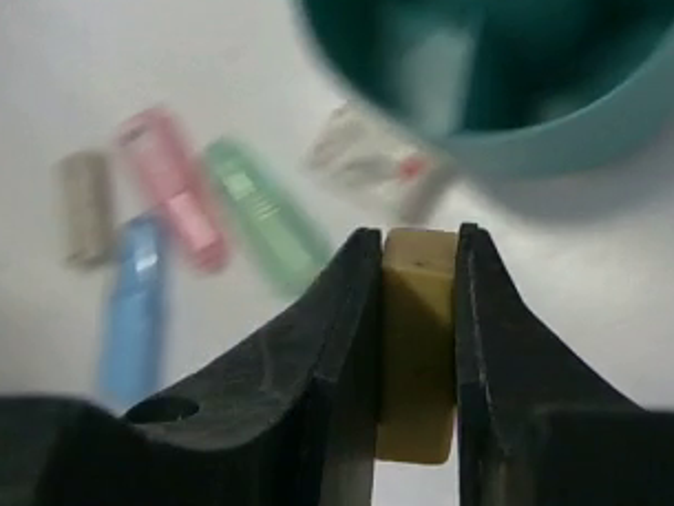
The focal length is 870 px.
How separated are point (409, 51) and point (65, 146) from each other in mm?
197

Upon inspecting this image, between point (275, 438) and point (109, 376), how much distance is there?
36.7 centimetres

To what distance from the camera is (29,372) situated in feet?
1.454

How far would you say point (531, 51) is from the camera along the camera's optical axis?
0.988ft

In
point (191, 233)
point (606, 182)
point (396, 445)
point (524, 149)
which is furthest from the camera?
point (191, 233)

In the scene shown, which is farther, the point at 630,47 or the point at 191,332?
the point at 191,332

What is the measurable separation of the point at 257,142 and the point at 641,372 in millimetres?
199

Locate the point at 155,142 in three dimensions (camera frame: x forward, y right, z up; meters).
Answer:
(0.422, -0.085, 0.053)

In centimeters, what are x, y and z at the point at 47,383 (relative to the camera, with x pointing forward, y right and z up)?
(43.8, -13.4, -5.9)

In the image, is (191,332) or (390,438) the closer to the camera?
(390,438)

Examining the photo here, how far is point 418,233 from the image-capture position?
0.462 ft

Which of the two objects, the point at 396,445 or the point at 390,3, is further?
the point at 390,3

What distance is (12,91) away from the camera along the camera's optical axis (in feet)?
1.558

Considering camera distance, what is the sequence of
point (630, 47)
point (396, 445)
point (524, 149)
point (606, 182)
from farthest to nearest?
point (606, 182) → point (630, 47) → point (524, 149) → point (396, 445)

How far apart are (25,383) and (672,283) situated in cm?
30.3

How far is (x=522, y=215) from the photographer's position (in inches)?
13.94

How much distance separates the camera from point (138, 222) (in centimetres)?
42.4

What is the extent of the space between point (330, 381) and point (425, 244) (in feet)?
0.181

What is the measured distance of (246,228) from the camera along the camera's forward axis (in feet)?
1.298

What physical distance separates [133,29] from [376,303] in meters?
0.367

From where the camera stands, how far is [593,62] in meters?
0.321

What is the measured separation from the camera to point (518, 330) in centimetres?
9.7

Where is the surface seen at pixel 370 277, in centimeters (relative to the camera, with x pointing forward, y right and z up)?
(11.8, 0.5, -0.3)
